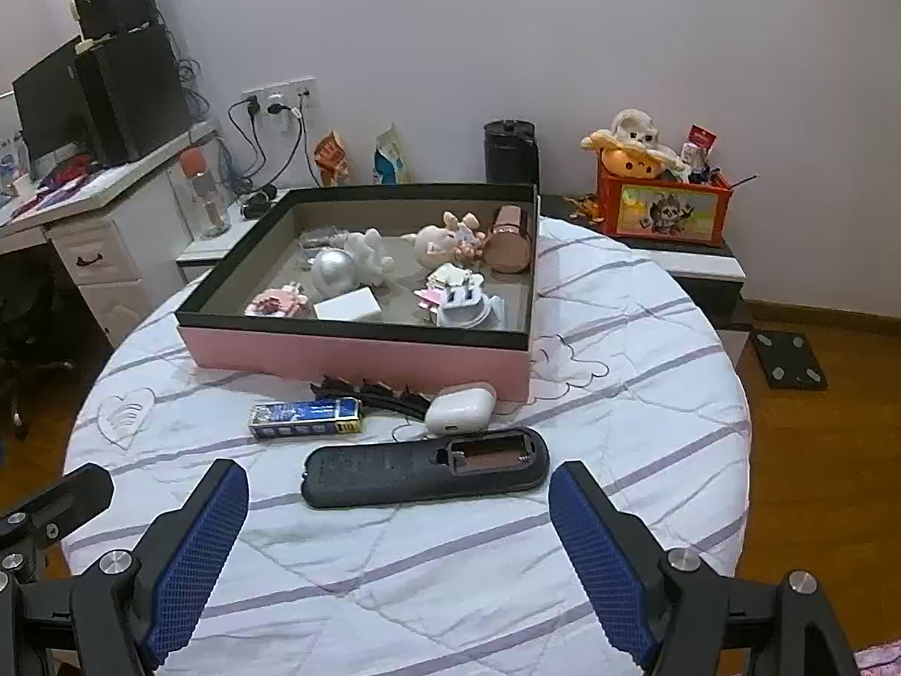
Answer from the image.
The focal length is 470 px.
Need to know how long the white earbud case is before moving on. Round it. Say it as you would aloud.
four centimetres
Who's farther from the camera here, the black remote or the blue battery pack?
the blue battery pack
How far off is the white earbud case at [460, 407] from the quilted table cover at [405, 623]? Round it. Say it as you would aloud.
fourteen centimetres
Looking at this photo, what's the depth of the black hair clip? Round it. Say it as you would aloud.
thirty-three centimetres
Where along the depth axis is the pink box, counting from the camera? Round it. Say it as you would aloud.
thirty-three centimetres
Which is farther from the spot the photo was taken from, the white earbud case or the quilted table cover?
the white earbud case
